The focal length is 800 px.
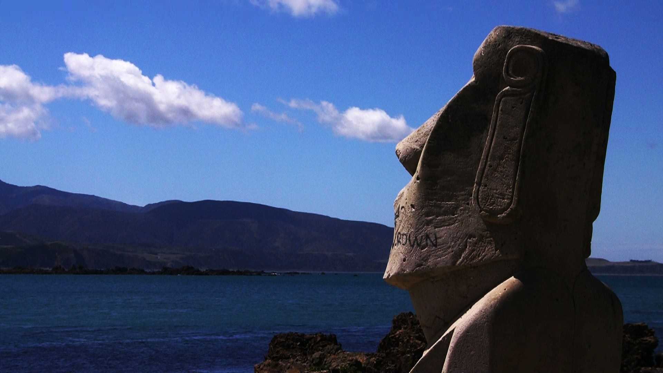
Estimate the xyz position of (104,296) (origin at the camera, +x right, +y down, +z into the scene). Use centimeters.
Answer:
(-1887, 913, 6612)

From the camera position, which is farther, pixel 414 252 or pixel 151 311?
pixel 151 311

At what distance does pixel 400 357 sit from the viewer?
14188 mm

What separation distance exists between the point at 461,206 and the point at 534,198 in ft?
1.48

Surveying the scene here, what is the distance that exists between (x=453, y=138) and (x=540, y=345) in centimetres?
137

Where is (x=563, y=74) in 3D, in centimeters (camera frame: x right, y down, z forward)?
(142, -68, 488)

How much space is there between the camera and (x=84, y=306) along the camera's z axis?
52.2m

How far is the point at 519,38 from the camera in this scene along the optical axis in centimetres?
488

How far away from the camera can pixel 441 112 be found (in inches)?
201

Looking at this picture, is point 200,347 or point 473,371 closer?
point 473,371

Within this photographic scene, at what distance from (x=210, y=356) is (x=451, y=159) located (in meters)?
20.4

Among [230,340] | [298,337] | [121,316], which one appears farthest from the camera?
[121,316]

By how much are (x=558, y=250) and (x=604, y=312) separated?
51cm

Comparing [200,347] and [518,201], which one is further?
[200,347]

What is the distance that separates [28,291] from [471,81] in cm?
7629

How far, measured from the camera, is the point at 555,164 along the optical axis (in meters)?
4.91

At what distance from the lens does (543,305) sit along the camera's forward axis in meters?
4.79

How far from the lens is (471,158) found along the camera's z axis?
4992mm

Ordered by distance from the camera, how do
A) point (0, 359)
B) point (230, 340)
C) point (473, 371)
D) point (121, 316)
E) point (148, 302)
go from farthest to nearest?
point (148, 302) > point (121, 316) > point (230, 340) > point (0, 359) > point (473, 371)

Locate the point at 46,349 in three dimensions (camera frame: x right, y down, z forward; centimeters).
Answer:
(-963, 551, 2689)

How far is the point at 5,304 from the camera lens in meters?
53.5

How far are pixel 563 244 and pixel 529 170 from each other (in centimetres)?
54

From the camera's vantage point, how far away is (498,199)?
4.84 meters
